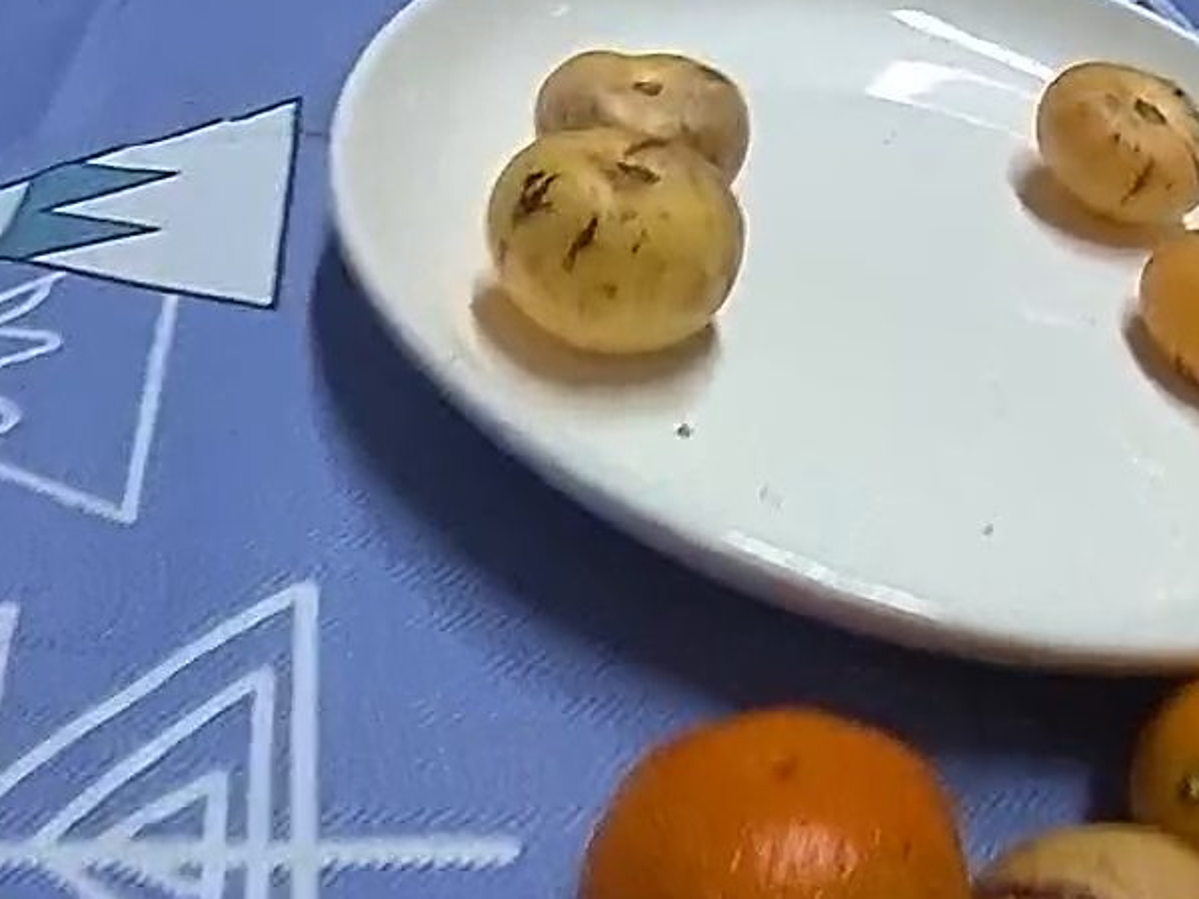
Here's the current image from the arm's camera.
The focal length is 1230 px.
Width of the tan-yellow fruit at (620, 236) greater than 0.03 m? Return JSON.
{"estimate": true}
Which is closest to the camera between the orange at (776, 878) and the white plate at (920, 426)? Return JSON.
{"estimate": "orange"}
